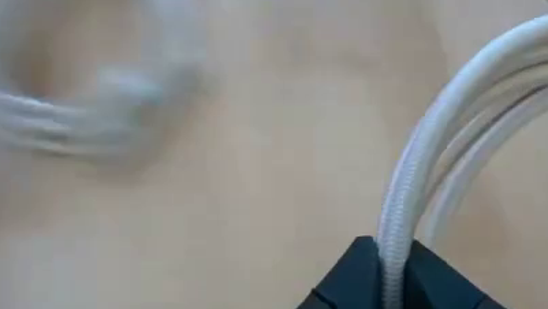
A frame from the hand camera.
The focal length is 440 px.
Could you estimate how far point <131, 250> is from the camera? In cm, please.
25.6 centimetres, roughly.
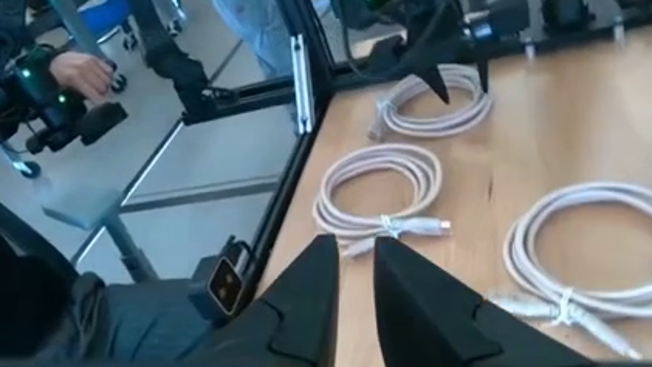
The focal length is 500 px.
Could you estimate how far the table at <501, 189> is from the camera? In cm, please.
50.6 centimetres, roughly.
